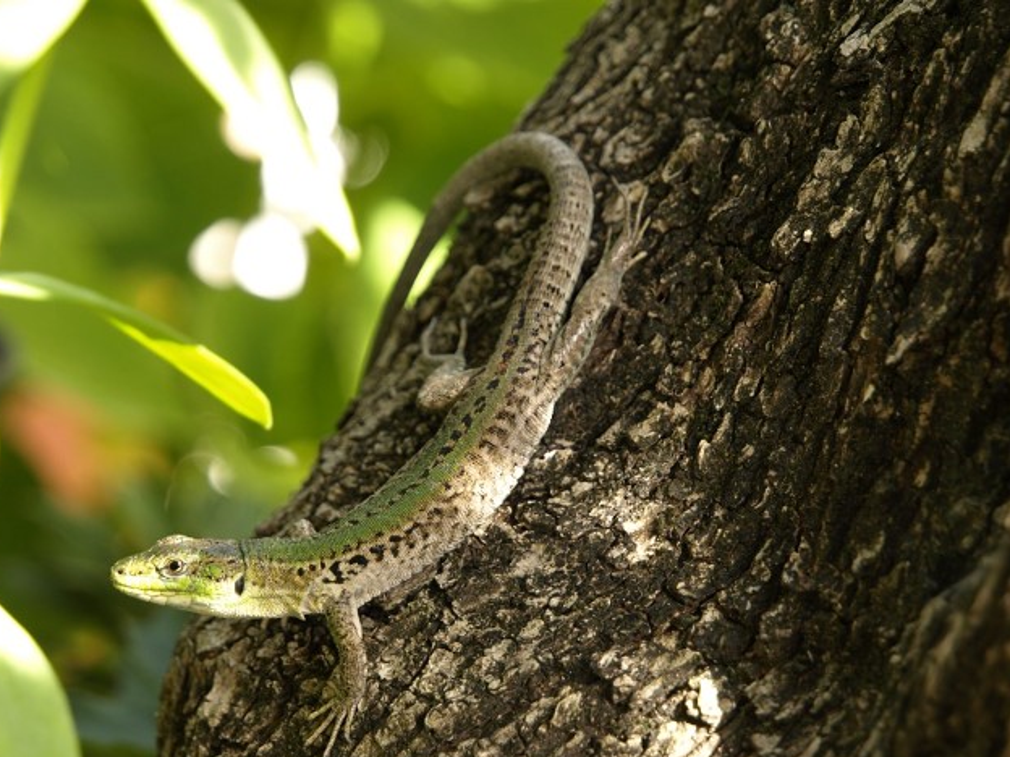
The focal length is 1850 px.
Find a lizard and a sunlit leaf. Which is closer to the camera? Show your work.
Lizard: pixel (442, 463), depth ≈ 28.3 cm
Sunlit leaf: pixel (152, 342), depth ≈ 23.1 cm
Compare the depths: 23.1 < 28.3
Answer: sunlit leaf
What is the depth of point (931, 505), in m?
0.227
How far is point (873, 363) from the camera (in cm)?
23.6
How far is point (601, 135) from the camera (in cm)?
28.6
